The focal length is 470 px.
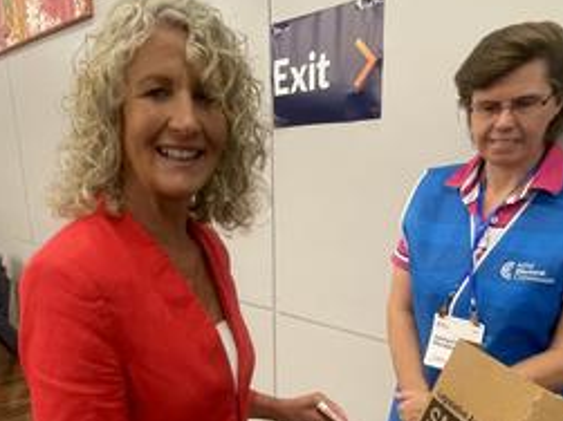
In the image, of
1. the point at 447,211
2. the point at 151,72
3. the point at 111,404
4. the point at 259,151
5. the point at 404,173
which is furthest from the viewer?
the point at 404,173

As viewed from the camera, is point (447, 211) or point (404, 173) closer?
point (447, 211)

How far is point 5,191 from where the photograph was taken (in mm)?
3595

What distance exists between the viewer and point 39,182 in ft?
10.2

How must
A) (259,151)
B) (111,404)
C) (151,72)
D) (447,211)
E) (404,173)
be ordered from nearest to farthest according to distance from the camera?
(111,404) → (151,72) → (259,151) → (447,211) → (404,173)

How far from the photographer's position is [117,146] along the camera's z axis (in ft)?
2.24

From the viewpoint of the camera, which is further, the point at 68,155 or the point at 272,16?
the point at 272,16

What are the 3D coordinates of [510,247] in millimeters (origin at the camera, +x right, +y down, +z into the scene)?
(421, 69, 990)

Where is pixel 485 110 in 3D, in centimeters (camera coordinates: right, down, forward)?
(38, -20, 99)

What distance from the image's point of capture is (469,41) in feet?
3.96

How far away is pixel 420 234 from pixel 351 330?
56cm

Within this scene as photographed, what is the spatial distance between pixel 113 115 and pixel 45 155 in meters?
2.67

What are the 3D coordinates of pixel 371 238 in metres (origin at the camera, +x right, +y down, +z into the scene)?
(0.24, 0.08, 1.48)

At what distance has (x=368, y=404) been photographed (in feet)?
5.09

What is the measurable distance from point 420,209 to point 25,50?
2943 millimetres

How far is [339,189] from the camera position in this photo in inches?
60.6

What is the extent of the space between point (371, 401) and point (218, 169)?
39.9 inches

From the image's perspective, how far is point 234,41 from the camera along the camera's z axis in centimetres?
77

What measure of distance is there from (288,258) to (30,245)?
8.40ft

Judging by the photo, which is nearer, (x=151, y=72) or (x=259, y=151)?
(x=151, y=72)

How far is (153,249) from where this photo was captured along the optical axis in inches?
26.3

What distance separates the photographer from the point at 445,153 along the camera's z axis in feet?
4.19

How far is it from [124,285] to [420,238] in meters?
0.73
